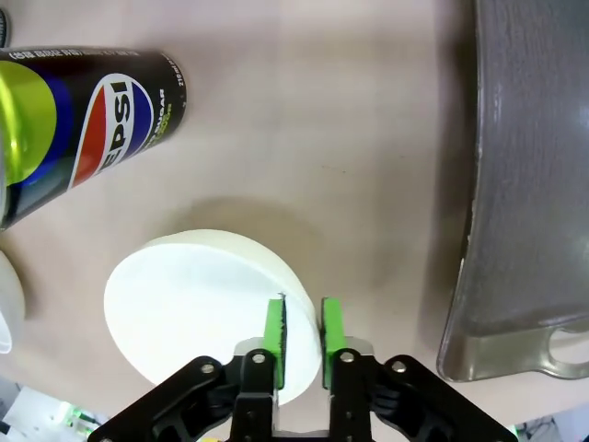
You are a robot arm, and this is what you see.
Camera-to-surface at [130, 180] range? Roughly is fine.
17cm
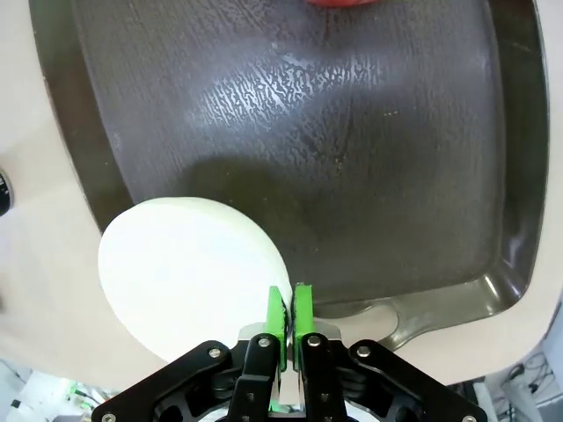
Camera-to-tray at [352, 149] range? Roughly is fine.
18cm
